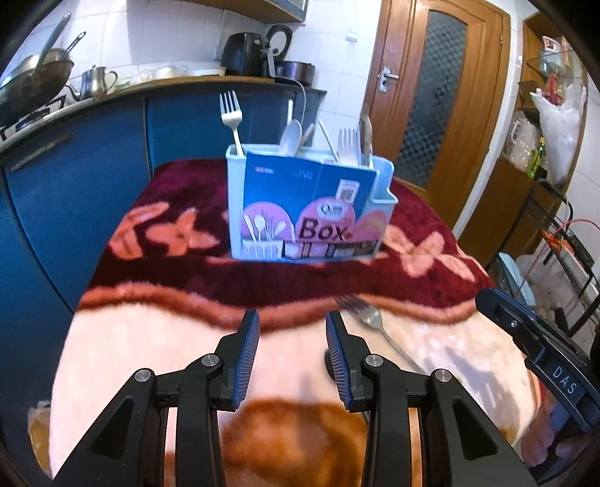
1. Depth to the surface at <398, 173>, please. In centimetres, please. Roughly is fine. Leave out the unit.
136
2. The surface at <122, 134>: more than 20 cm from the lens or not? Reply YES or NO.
YES.
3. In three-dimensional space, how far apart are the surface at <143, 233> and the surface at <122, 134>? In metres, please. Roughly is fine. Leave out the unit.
0.33
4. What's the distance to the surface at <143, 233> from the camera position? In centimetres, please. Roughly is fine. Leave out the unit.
26
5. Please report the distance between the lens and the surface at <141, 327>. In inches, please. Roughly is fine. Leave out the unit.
7
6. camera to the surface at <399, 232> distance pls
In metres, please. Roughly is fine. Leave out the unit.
0.35
